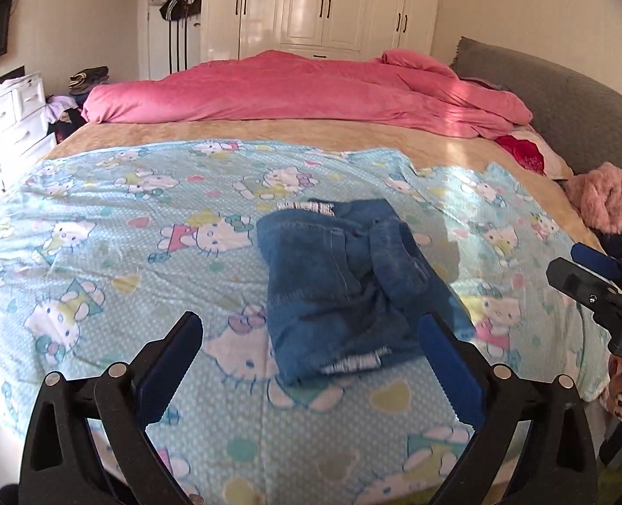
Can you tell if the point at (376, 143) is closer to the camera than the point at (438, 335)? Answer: No.
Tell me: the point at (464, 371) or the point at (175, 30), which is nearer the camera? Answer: The point at (464, 371).
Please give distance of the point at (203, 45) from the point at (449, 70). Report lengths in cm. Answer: 225.9 cm.
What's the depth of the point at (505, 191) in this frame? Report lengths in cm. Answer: 51.1 cm.
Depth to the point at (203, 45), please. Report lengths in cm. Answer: 184.5 cm.
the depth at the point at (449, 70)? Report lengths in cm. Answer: 87.5 cm.
